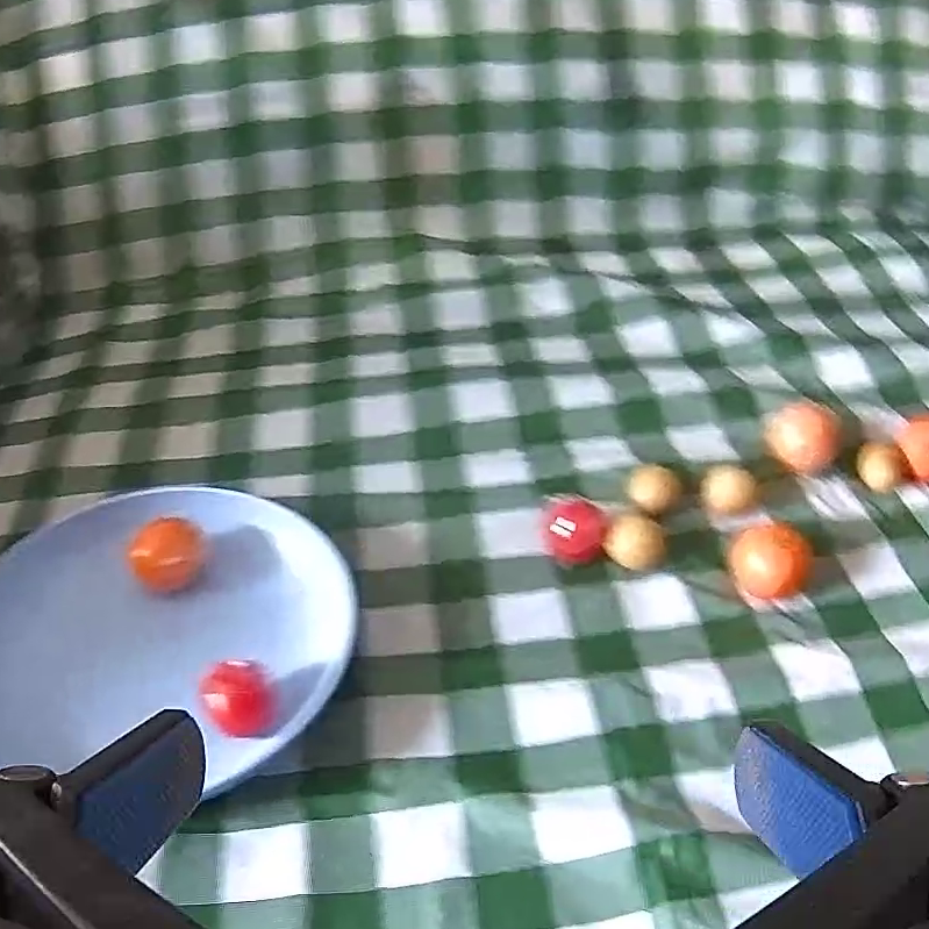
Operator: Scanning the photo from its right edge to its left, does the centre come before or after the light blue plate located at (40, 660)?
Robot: Before.
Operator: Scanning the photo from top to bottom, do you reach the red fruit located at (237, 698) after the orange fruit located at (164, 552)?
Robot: Yes.
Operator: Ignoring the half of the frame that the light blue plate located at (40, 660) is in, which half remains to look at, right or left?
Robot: Right.
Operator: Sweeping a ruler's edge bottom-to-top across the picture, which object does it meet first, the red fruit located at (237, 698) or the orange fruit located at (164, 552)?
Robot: The red fruit.
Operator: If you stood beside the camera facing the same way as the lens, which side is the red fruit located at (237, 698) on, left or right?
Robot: Left.
